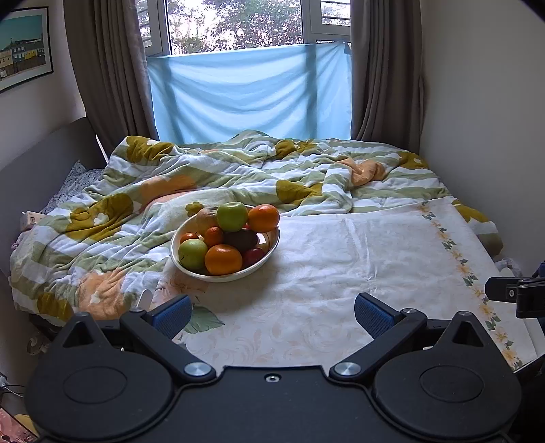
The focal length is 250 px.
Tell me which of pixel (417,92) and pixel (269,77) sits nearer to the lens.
pixel (417,92)

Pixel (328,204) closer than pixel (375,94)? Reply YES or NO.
YES

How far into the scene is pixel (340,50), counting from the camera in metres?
1.20 m

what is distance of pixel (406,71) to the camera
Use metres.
1.09 m

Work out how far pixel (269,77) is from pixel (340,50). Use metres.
0.48 m

